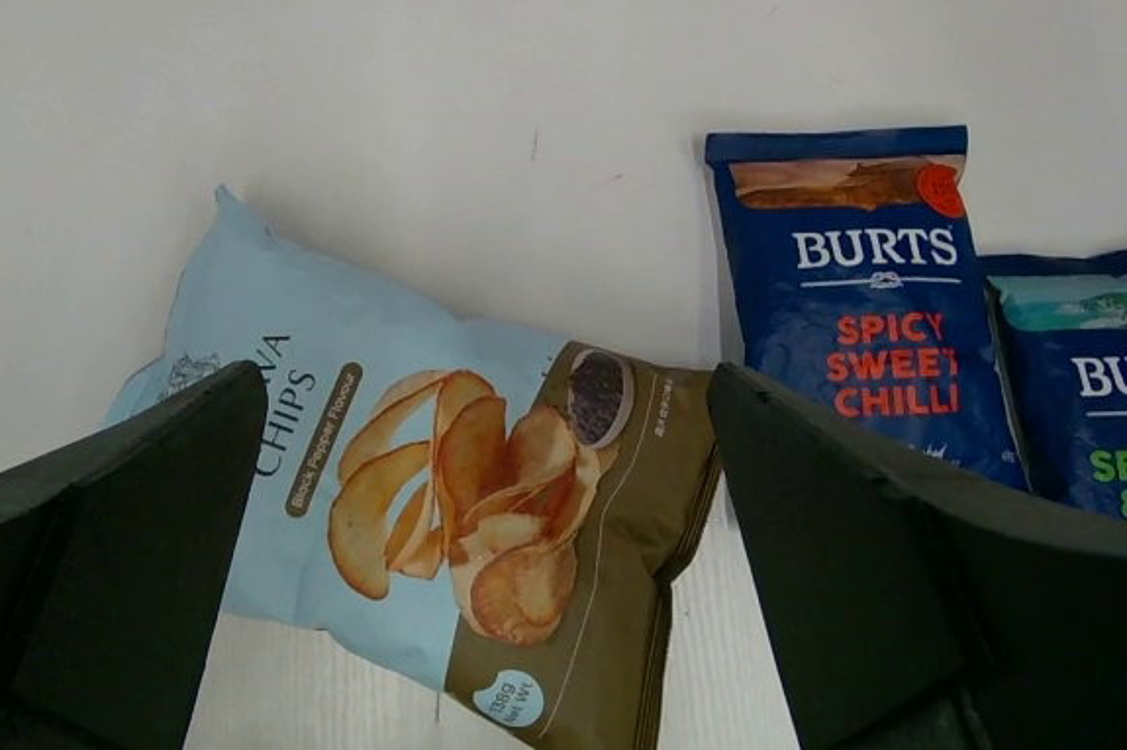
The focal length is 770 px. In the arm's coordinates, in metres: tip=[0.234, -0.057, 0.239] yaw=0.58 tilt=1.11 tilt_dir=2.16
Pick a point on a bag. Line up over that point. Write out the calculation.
Bag: at (481, 500)
Going straight down, the gripper lands at: (502, 431)
Error right in the image ≈ -0.008 m
Error up in the image ≈ -0.026 m
Image right, in the arm's axes = (cos(yaw), sin(yaw)) = (cos(0.58), sin(0.58)) = (0.836, 0.548)
Image up, in the arm's axes = (-sin(yaw), cos(yaw)) = (-0.548, 0.836)
Move = error right * image right + error up * image up = -0.008 * (0.836, 0.548) + (-0.026) * (-0.548, 0.836) = (0.008, -0.026) m
New position = tip + move = (0.234, -0.057) + (0.008, -0.026) = (0.242, -0.083) m
Distance to move = sqrt(0.008^2 + (-0.026)^2) = 0.027 m
Lined up before moving (within 0.02 m)? 0.027 >= 0.02, so no
